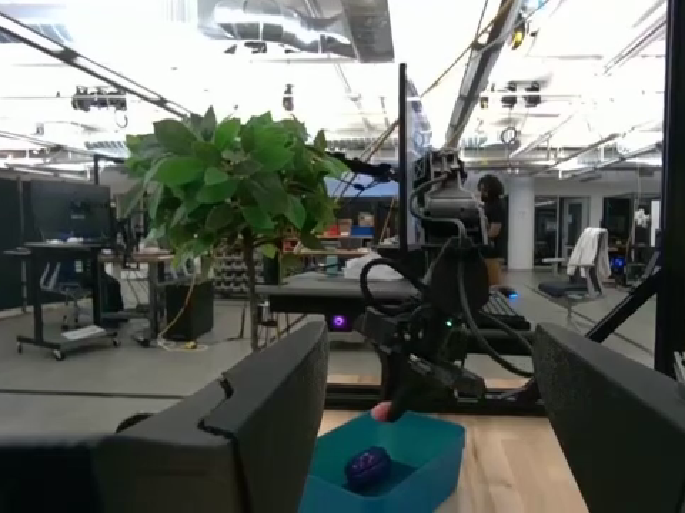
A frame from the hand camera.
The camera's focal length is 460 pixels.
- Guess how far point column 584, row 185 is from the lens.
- Around 4900 mm.
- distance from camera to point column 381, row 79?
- Estimated at 4621 mm.
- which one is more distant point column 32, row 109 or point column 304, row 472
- Point column 32, row 109, it's more distant.
